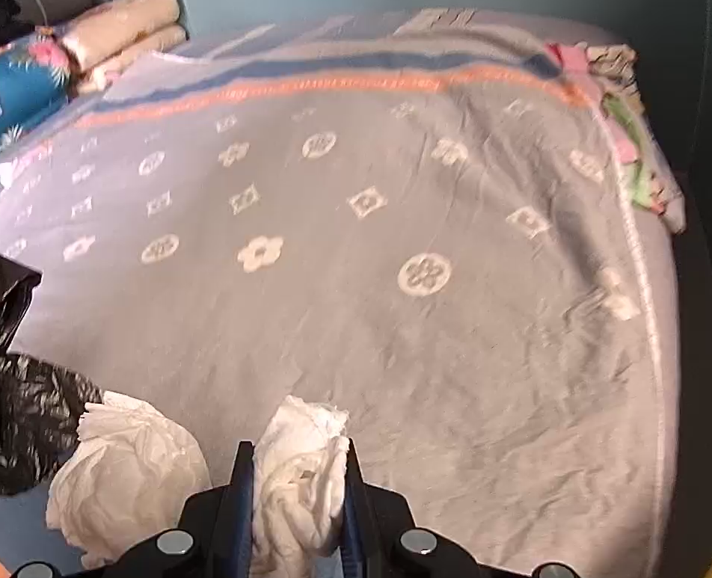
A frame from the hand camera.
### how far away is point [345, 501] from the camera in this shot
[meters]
Close to 0.096 meters.

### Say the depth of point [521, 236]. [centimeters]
It's about 38.5 centimeters away.

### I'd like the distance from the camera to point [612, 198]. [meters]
0.395 meters.

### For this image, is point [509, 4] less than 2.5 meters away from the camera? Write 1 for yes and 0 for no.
1

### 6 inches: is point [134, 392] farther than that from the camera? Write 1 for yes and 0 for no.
1

